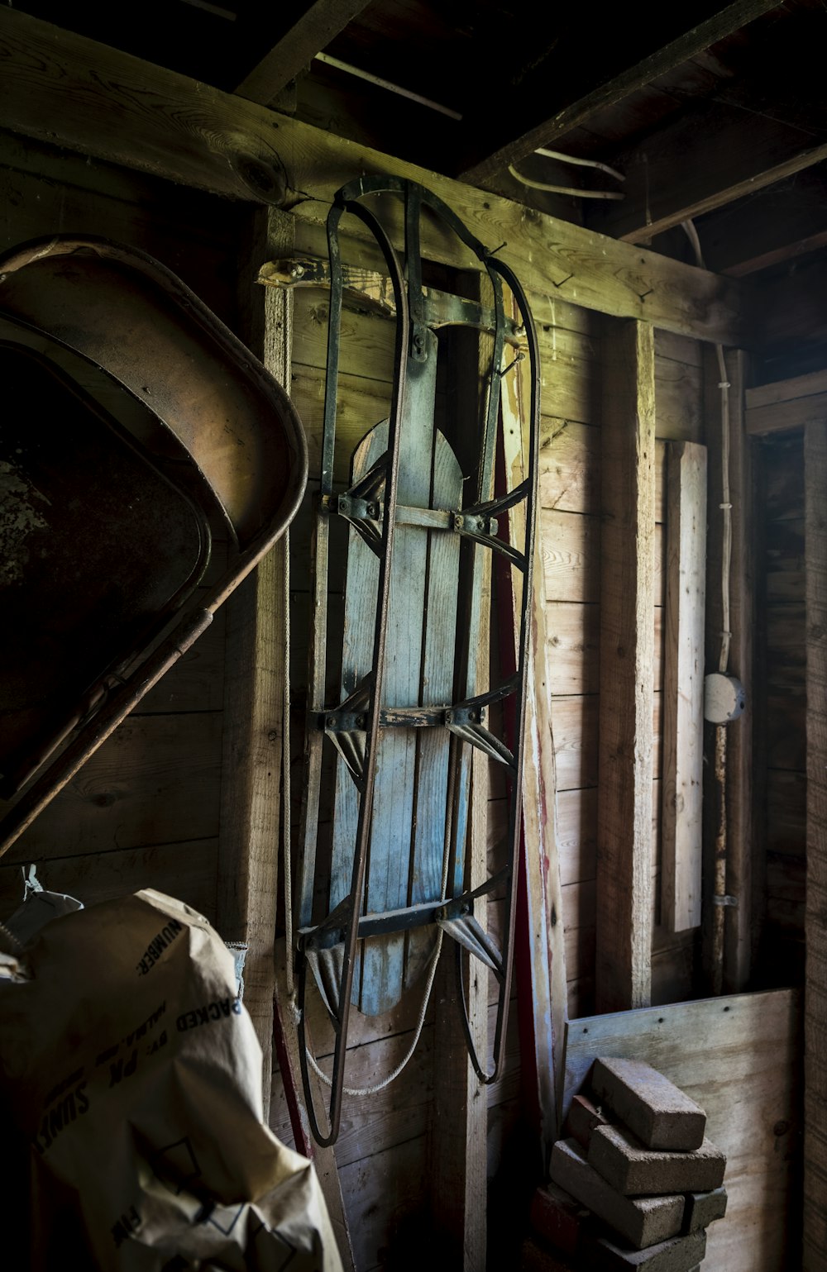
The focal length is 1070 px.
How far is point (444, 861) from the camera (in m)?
1.351
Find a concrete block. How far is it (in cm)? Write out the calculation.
Position in the image: (612, 1202)
Endpoints: (551, 1159), (673, 1236)
Size in pixels = sqrt((673 - 551)^2 + (1236 - 1159)^2) = 144 px
Physical size: about 18.4 cm
Distance = focal length * physical size / size in pixels = 1070 * 18.4 / 144 = 136.7 cm
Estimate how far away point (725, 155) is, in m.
1.438
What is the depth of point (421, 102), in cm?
138.1
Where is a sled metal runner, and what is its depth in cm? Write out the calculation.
Position in the image: (411, 658)
Endpoints: (335, 1139), (427, 192)
Size in pixels = sqrt((427 - 335)^2 + (1139 - 192)^2) = 951 px
Physical size: about 115.4 cm
Distance = focal length * physical size / size in pixels = 1070 * 115.4 / 951 = 129.8 cm
